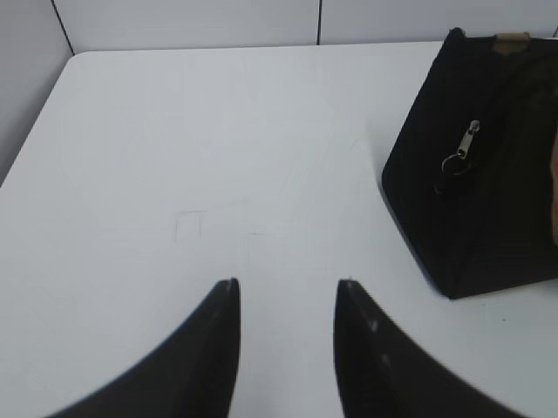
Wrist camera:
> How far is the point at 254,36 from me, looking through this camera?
27.0 inches
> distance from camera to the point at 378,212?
17.3 inches
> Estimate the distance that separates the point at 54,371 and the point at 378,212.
12.6 inches
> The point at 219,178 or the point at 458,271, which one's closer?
The point at 458,271
